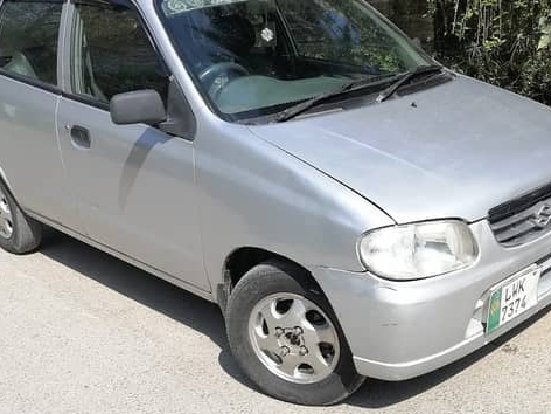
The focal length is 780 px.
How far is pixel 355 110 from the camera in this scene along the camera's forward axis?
12.0ft

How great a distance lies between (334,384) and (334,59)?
184 cm

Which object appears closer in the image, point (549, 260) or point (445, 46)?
point (549, 260)

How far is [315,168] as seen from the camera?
3141mm

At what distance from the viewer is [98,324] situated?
446 cm

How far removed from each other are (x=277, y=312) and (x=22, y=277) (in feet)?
8.05

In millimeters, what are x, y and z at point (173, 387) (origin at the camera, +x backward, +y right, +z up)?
(-3731, -491, -868)

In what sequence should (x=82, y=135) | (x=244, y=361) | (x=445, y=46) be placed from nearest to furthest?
(x=244, y=361)
(x=82, y=135)
(x=445, y=46)

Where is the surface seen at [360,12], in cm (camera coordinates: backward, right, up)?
(-469, 51, 115)

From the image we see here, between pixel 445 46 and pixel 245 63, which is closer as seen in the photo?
pixel 245 63

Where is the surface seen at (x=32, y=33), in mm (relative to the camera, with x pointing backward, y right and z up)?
(-4840, -1453, 1033)

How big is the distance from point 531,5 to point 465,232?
409cm

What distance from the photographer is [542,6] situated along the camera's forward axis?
6344mm

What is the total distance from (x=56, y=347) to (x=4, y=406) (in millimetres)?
562

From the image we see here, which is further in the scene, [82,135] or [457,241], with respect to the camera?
[82,135]

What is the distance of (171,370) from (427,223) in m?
1.63

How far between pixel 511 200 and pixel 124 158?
6.32ft

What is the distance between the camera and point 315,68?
13.7 feet

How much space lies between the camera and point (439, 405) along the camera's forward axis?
3.37 metres

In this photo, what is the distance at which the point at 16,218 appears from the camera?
5.41 m

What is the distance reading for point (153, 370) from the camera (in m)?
3.91

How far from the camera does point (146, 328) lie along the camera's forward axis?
4354 mm

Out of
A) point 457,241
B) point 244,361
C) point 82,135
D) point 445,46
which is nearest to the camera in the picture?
point 457,241
